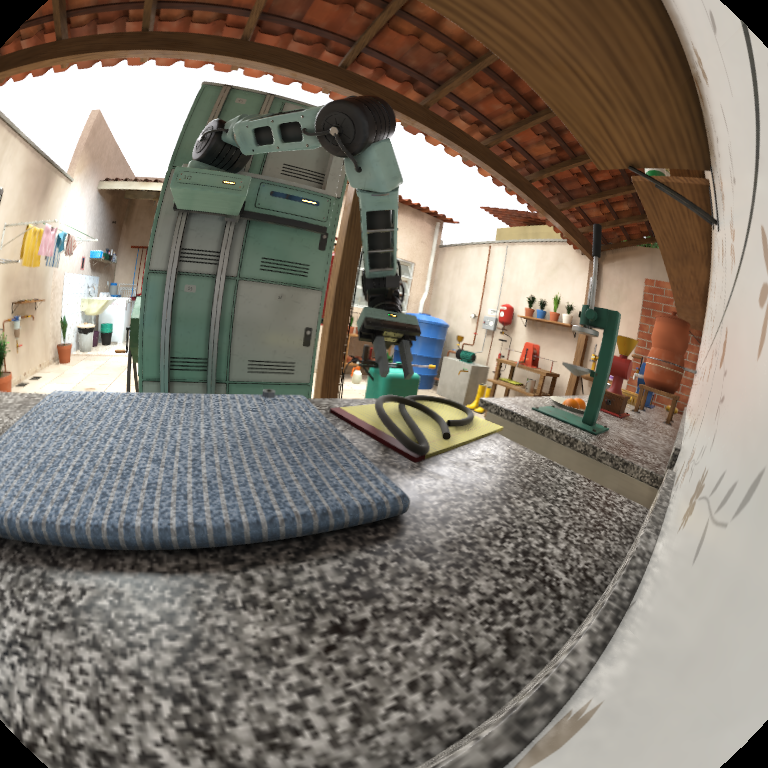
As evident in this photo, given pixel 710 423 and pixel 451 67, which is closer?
pixel 710 423

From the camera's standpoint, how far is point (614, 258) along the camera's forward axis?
273.5 cm

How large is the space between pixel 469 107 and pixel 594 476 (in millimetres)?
2088

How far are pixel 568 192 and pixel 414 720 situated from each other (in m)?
3.276

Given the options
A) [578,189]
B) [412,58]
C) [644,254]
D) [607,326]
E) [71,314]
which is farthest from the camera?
[71,314]

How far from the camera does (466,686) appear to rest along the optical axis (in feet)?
0.371

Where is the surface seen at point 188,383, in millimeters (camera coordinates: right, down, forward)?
(-558, -1, 756)

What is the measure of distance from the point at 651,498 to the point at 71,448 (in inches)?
38.13

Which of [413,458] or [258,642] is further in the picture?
[413,458]

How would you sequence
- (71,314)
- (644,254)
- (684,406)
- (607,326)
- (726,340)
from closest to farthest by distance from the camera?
(726,340)
(607,326)
(684,406)
(644,254)
(71,314)

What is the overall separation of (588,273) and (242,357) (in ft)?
12.459

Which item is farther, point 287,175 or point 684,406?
point 684,406

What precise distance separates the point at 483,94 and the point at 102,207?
6130 millimetres

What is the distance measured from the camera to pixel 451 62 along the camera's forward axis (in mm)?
999

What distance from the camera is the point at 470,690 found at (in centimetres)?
11.0

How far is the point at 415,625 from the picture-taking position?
0.529ft

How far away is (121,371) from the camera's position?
2945mm

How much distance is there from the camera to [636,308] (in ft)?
8.434

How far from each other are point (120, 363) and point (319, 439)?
183.79 inches

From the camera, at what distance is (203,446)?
11.51 inches

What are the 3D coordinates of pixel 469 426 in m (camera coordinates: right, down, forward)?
(0.169, 0.084, 0.588)

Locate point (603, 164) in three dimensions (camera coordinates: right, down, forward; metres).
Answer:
(0.376, -0.376, 0.334)

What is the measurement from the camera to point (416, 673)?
0.404 feet
